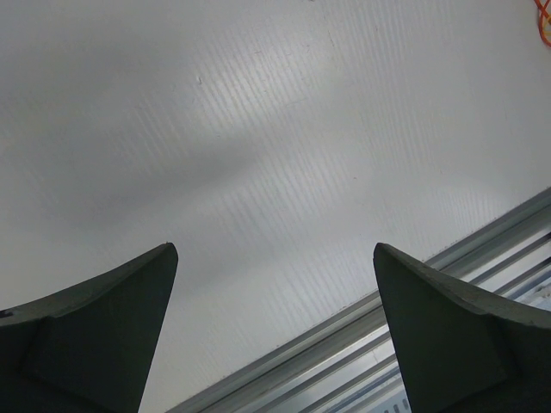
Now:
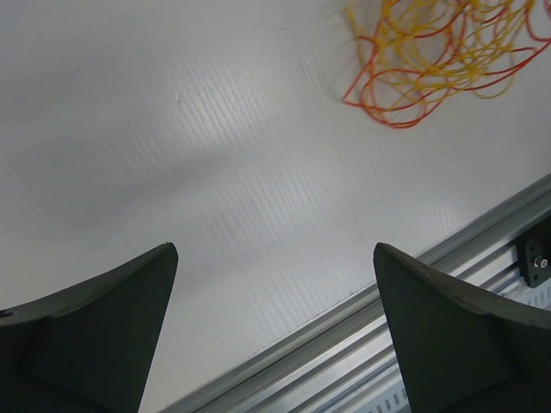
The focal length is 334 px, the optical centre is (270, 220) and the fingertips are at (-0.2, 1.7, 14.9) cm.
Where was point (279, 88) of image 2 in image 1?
[307, 66]
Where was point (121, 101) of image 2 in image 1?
[140, 86]
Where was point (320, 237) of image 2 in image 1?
[348, 226]
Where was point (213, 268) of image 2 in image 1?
[237, 260]
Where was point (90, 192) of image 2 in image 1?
[109, 182]
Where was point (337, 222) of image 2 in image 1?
[366, 210]
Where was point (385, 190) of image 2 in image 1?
[419, 176]
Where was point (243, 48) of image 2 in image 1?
[268, 23]
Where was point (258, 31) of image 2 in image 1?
[285, 3]
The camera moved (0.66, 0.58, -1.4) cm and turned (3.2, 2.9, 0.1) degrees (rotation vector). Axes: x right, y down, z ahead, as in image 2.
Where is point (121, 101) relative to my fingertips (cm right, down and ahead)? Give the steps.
Match in image 1: (140, 86)
Lens distortion: small
Corrected for the turn = (140, 86) rotated by (-3.2, -2.9, -0.1) degrees = (123, 105)
Parallax in y = 105 - 101 = 4 px, too small to triangulate
Depth: about 20.6 cm
Right of the camera: about -9.3 cm
Down from the camera: about -7.5 cm
Offset = (right, down, depth) - fingertips = (-9.3, -7.5, 20.6) - (-0.2, 1.7, 14.9) = (-9.1, -9.2, 5.7) cm
Between the fingers? no
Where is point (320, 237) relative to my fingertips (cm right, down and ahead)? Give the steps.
Match in image 1: (348, 226)
Lens distortion: small
Corrected for the turn = (348, 226) rotated by (-3.2, -2.9, -0.1) degrees = (331, 244)
Parallax in x = 331 - 320 = 11 px
Pixels from centre = 331 - 270 = 61 px
Depth = (focal length * move right - pixels from centre * move ahead) / parallax = (334 * 0.66 - 61 * (-1.4)) / 11 = (220.44 - (-85.4)) / 11 = 305.84 / 11 = 27.8 cm
Right of the camera = (x - centre x) * depth / focal length = (320 - 270) * 27.8 / 334 = 4.2 cm
Down from the camera = (y - centre y) * depth / focal length = (237 - 220) * 27.8 / 334 = 1.4 cm
Offset = (right, down, depth) - fingertips = (4.2, 1.4, 27.8) - (-0.2, 1.7, 14.9) = (4.4, -0.3, 12.9) cm
Between the fingers? no
